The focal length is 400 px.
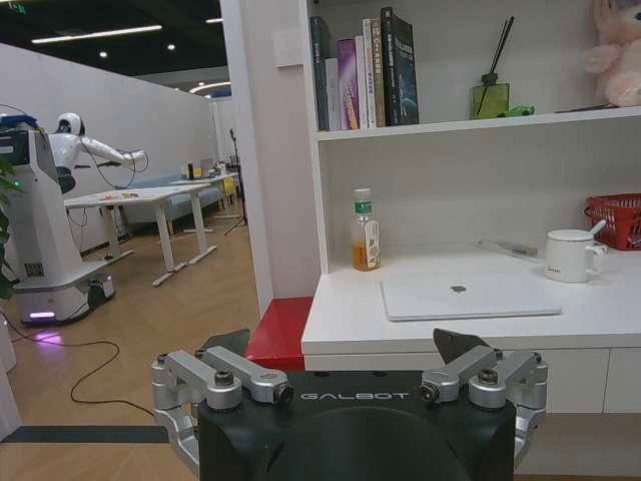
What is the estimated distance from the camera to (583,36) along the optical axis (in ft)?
3.22

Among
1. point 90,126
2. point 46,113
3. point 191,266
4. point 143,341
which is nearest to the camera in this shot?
point 143,341

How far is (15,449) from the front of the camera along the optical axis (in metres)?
1.50

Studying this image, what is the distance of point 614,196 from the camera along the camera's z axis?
1.06 metres

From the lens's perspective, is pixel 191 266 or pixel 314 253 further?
pixel 191 266

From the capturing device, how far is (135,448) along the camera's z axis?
4.776 feet

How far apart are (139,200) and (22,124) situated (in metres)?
0.80

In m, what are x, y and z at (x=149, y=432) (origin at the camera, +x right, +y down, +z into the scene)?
(-0.676, 0.732, 1.517)

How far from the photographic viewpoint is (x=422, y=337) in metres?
0.64

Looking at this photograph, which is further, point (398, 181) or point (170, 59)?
point (170, 59)

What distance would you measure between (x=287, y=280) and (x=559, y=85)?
36.35 inches

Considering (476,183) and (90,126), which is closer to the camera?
(476,183)

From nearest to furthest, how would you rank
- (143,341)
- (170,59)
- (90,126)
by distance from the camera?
(143,341) → (90,126) → (170,59)

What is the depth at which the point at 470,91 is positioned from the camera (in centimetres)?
103.6

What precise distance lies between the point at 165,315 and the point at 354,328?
2.28m

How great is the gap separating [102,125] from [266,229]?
181.47 inches

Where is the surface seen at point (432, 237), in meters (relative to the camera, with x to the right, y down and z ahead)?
(0.320, -0.020, 1.152)

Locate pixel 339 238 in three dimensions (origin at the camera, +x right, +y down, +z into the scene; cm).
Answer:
(4.8, -1.7, 117.8)

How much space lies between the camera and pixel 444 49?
1.02m

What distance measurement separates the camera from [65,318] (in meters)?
2.59

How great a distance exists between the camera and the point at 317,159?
2.928ft

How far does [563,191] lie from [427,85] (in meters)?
0.48

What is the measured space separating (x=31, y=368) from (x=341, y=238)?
2.00 metres
